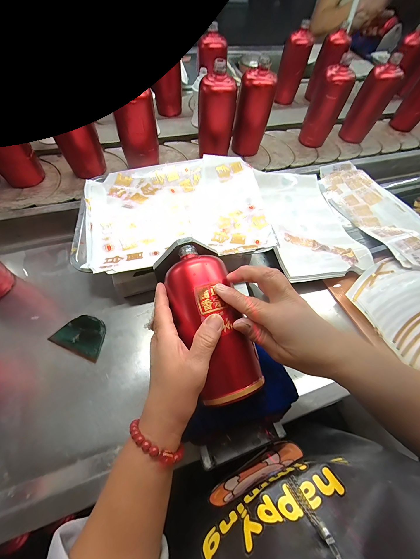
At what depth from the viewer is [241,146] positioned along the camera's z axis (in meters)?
0.61

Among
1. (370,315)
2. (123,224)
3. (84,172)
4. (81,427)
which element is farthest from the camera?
(84,172)

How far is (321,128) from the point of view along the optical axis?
0.62 meters

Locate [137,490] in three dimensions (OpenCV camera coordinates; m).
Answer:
(-0.058, 0.166, 0.176)

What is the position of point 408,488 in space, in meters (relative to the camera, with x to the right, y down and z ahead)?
(0.138, 0.146, 0.156)

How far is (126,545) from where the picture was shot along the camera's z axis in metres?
0.17

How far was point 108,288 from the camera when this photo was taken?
0.40 m

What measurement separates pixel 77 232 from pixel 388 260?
1.949 ft

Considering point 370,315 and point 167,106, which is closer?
point 370,315

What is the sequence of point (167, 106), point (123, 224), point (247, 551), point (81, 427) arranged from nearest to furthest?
1. point (247, 551)
2. point (81, 427)
3. point (123, 224)
4. point (167, 106)

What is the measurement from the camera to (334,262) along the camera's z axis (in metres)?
0.42

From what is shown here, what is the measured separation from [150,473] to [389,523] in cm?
16.8

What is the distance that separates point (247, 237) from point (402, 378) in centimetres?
27.8

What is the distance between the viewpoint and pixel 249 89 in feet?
1.68

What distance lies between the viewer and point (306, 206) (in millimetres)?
549

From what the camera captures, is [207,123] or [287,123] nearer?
[207,123]

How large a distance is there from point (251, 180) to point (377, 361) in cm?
40.7

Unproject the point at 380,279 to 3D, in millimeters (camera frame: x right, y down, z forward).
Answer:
(317, 0, 414)

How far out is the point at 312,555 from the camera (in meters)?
0.14

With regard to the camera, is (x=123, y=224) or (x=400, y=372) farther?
(x=123, y=224)

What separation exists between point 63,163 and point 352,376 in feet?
2.34

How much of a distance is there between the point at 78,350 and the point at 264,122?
25.12 inches

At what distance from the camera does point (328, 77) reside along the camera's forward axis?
0.55 m
